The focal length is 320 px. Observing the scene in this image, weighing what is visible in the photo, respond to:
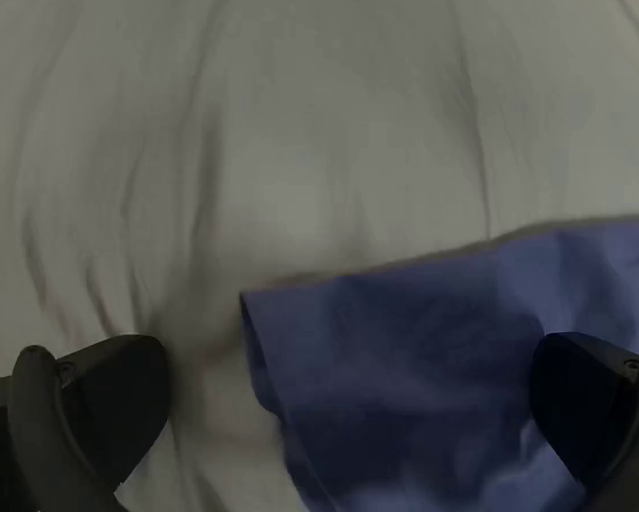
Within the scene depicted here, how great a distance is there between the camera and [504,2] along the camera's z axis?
10.3cm

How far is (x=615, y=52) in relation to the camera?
0.10 m

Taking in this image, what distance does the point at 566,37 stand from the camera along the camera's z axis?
4.02 inches

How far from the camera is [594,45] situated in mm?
103

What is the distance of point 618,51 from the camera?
0.10 meters

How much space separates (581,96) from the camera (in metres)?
0.10
